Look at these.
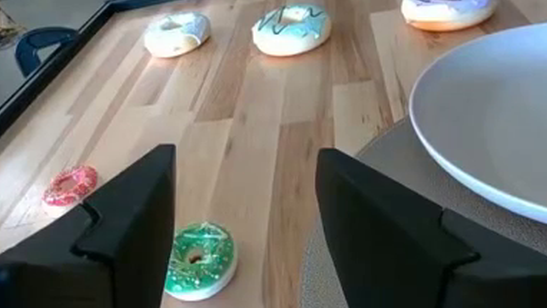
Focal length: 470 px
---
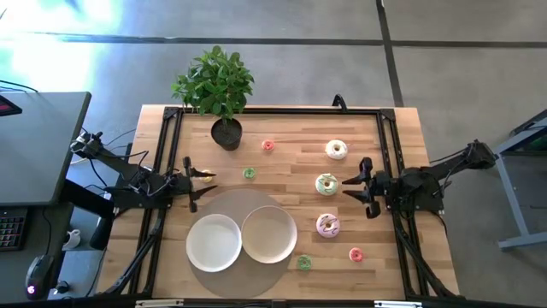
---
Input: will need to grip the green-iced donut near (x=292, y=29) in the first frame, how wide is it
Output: About 3.3 in
